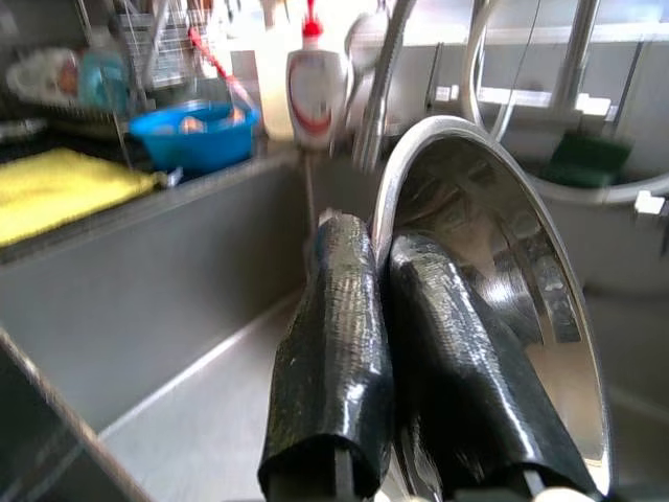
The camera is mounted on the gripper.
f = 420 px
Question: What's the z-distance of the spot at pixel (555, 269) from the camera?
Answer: About 0.180 meters from the camera.

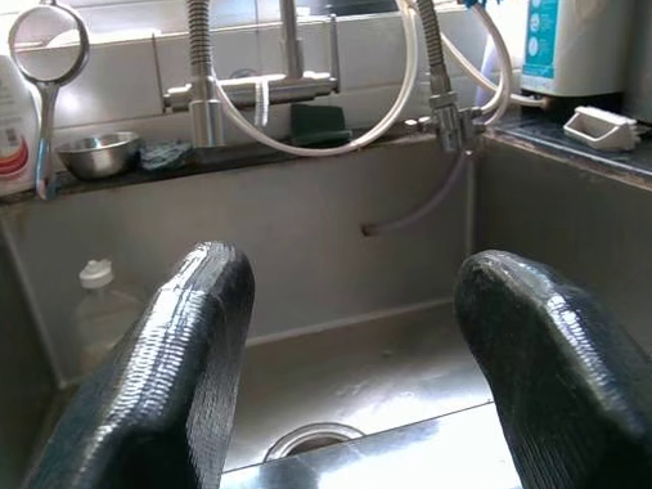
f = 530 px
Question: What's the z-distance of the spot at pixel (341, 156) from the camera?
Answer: About 0.577 meters from the camera.

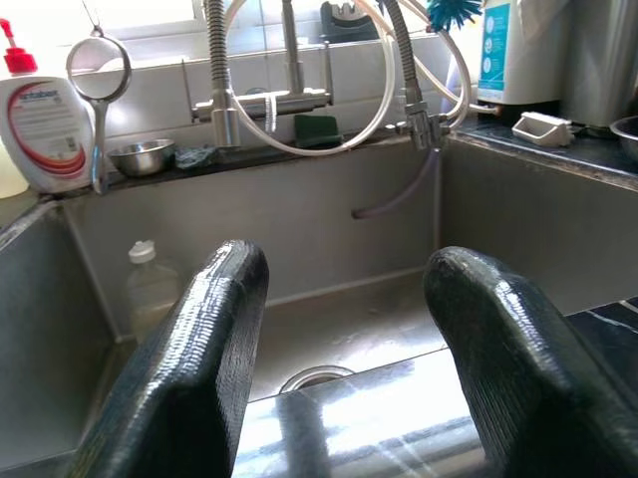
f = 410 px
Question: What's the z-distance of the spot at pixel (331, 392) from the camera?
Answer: About 0.151 meters from the camera.

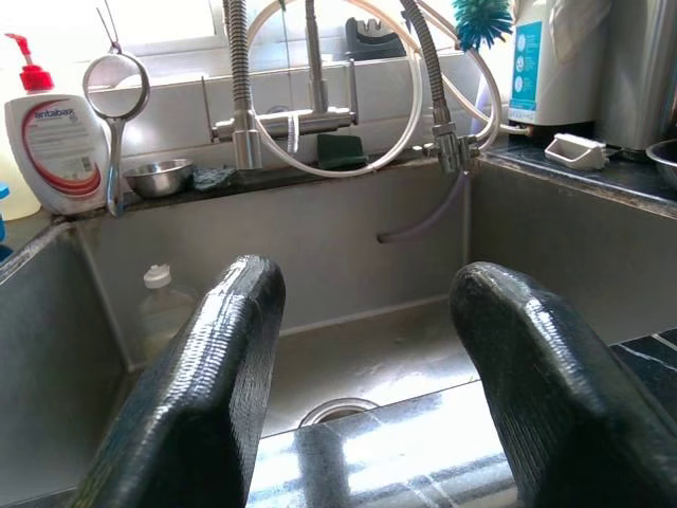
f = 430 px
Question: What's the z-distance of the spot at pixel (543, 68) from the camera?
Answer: About 0.517 meters from the camera.

